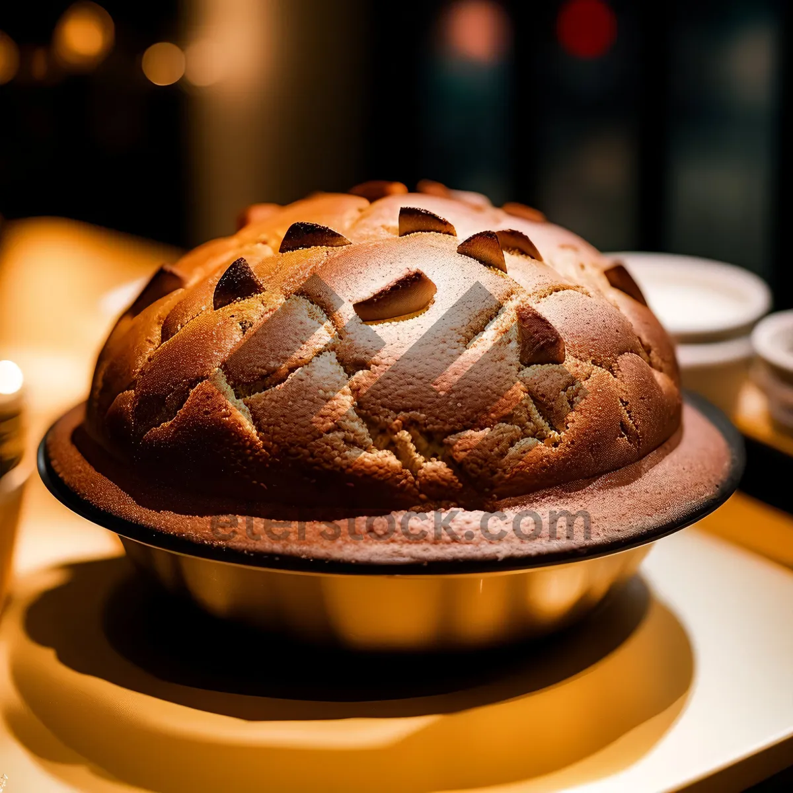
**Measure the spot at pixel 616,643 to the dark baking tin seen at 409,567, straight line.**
Approx. 12.1 cm

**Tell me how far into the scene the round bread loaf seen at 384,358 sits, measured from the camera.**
Approx. 46.9 cm

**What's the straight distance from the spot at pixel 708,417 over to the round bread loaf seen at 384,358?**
Approx. 16.2 cm

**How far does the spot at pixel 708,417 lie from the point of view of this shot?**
Approx. 56.6 cm

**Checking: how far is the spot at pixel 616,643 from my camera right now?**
Approx. 52.7 cm

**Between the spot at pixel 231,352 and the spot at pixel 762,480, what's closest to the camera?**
The spot at pixel 231,352

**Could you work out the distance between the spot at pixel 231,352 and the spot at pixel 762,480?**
Approx. 29.6 cm

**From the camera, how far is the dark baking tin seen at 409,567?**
Approx. 44.3 cm

